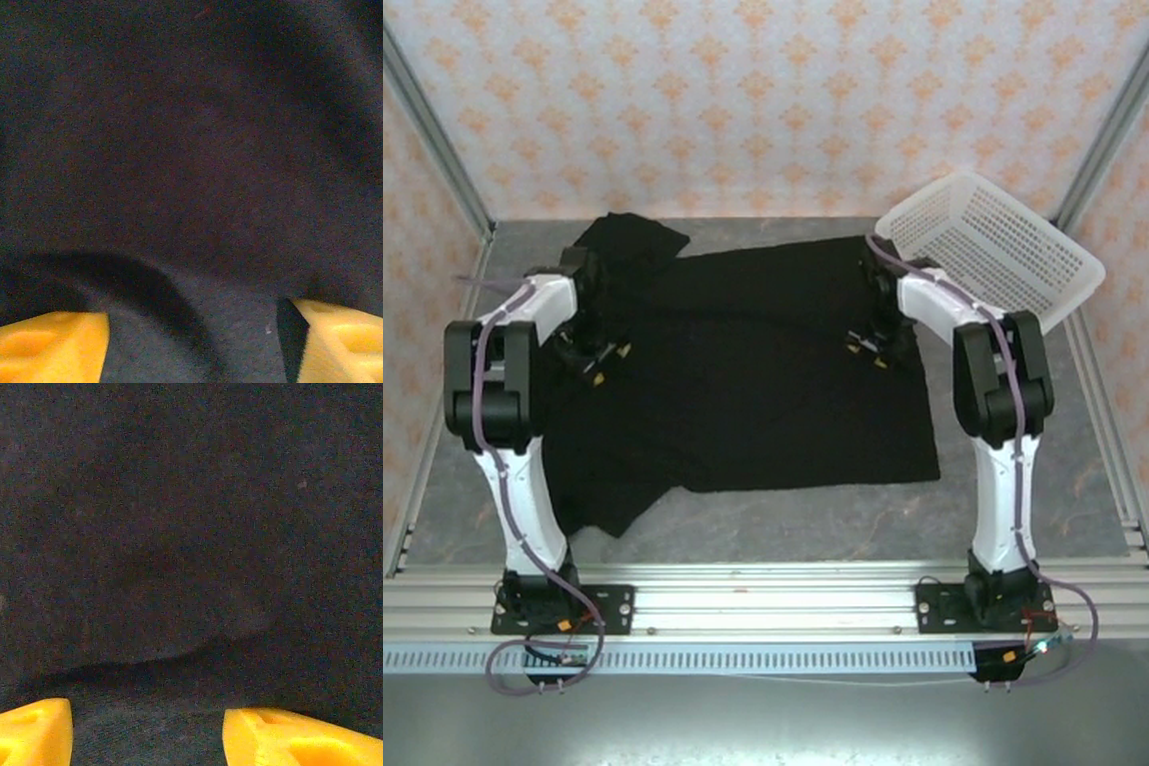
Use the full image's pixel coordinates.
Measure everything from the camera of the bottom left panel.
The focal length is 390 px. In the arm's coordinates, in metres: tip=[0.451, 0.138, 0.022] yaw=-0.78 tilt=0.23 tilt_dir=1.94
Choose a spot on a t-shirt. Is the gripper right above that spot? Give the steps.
T-shirt: at (144, 512)
Spot straight below the gripper: (149, 715)
Error right in the image ≈ -0.003 m
Error up in the image ≈ 0.048 m
Image right, in the arm's axes = (cos(yaw), sin(yaw)) = (cos(-0.78), sin(-0.78)) = (0.711, -0.703)
Image up, in the arm's axes = (-sin(yaw), cos(yaw)) = (0.703, 0.711)
Move = error right × image right + error up × image up = -0.003 × (0.711, -0.703) + 0.048 × (0.703, 0.711) = (0.032, 0.036) m
Goal = tip + move = (0.451, 0.138) + (0.032, 0.036) = (0.483, 0.174) m
Length of the move = √(0.032² + 0.036²) = 0.048 m
Lined up (within 0.02 m)? 0.048 ≥ 0.02, so no
